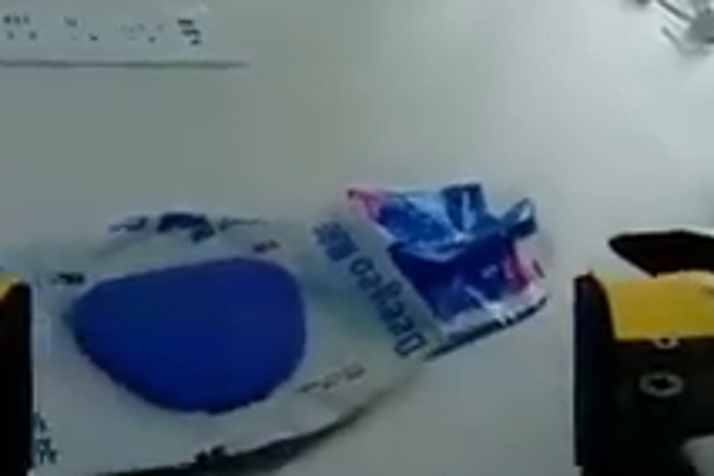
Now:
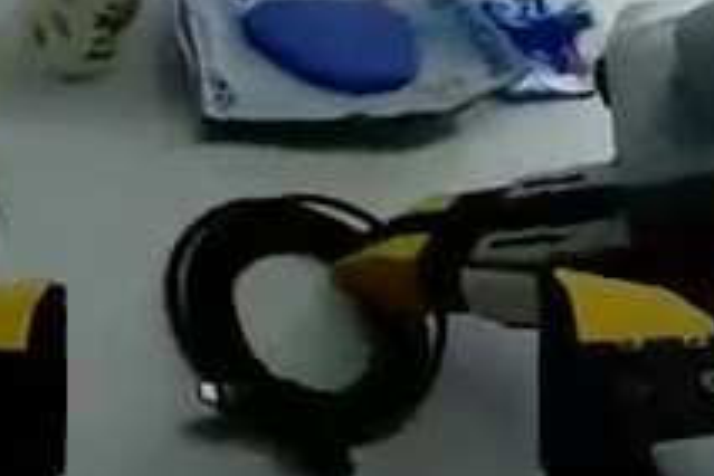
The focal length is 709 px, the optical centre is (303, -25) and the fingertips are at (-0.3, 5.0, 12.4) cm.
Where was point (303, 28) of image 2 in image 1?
[150, 324]
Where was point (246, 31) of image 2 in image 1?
[77, 335]
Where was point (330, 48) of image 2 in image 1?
[184, 350]
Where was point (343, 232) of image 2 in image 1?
out of view
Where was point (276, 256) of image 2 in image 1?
out of view
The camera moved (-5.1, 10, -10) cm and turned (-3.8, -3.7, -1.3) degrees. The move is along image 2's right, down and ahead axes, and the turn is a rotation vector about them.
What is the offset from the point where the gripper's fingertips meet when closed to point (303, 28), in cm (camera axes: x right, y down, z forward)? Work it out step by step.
In image 1: (150, 324)
Lens distortion: too large to triangulate
Depth by eye ≈ 38.5 cm
Right of the camera = (x − centre x) × depth / focal length = (303 − 303) × 38.5 / 709 = 0.0 cm
Down from the camera = (y − centre y) × depth / focal length = (28 − (-25)) × 38.5 / 709 = 2.9 cm
Offset = (right, down, depth) − fingertips = (0.0, 2.9, 38.5) − (-0.3, 5.0, 12.4) = (0.3, -2.1, 26.1) cm
Would closing now pinch that exact spot? no
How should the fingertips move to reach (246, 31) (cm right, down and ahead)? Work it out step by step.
In image 1: (77, 335)
Lens distortion: too large to triangulate
Depth by eye ≈ 37.1 cm
Right of the camera = (x − centre x) × depth / focal length = (246 − 303) × 37.1 / 709 = -3.0 cm
Down from the camera = (y − centre y) × depth / focal length = (31 − (-25)) × 37.1 / 709 = 2.9 cm
Offset = (right, down, depth) − fingertips = (-3.0, 2.9, 37.1) − (-0.3, 5.0, 12.4) = (-2.7, -2.1, 24.7) cm
Would closing now pinch that exact spot? no
